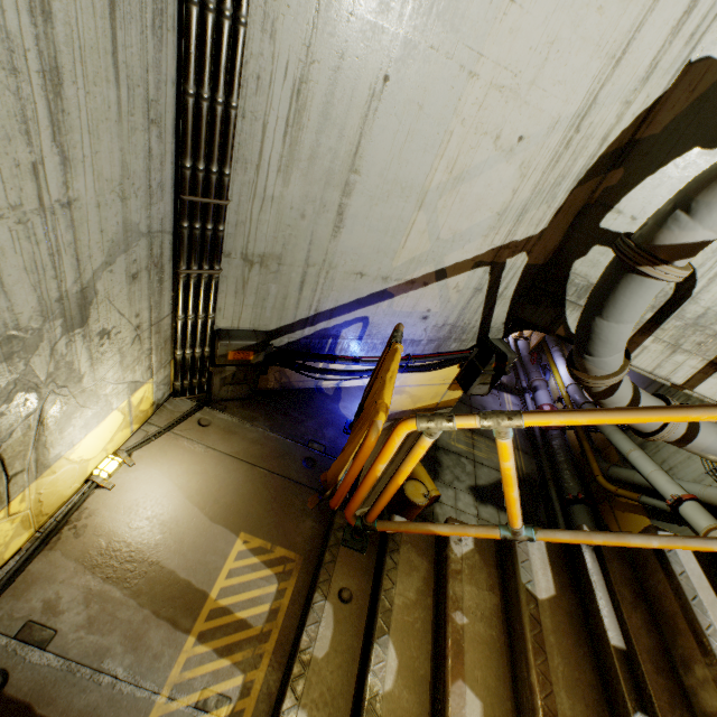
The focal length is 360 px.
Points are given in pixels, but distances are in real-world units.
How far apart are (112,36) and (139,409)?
256cm

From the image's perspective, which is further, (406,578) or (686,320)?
(686,320)

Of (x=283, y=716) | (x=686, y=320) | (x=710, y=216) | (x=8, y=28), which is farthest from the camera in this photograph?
(x=686, y=320)

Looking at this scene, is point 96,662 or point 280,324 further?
point 280,324

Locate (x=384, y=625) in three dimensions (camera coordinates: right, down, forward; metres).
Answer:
(0.17, 1.69, 2.26)

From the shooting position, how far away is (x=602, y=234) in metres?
4.11

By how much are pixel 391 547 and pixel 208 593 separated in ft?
4.31

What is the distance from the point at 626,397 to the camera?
14.6ft

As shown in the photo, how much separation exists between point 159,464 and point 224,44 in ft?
9.85

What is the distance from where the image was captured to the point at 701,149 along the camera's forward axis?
11.6 feet

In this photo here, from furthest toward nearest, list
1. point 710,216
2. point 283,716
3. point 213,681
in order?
point 710,216
point 213,681
point 283,716

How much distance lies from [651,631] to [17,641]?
3.60 meters

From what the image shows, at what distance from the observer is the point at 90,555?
95.7 inches

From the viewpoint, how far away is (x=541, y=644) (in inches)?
79.4

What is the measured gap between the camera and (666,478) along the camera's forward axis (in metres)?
9.47

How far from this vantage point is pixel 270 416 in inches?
150

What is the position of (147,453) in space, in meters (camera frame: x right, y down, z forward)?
(-1.82, 0.81, 3.08)

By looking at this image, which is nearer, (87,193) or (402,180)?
(87,193)

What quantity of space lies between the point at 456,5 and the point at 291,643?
4.36 m

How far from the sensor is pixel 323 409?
4.14 meters

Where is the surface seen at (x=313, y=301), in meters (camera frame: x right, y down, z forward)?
(-0.44, -0.55, 3.51)

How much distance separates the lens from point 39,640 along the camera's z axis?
2.06 m

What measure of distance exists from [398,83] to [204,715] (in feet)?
13.6
